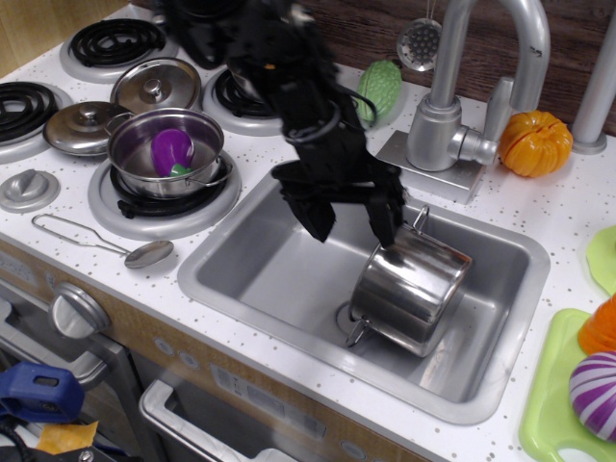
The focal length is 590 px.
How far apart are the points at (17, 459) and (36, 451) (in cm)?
0.8
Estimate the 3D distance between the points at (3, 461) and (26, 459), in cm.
1.0
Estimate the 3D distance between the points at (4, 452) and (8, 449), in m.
0.002
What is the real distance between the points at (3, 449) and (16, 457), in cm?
0.8
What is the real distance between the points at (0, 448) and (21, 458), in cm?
1.2
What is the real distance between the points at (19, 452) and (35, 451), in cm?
0.7
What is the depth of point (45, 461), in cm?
25.5
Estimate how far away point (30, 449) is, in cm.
25.9
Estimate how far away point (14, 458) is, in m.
0.256
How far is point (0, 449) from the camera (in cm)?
25.9
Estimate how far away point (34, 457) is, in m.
0.256
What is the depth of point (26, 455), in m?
0.257
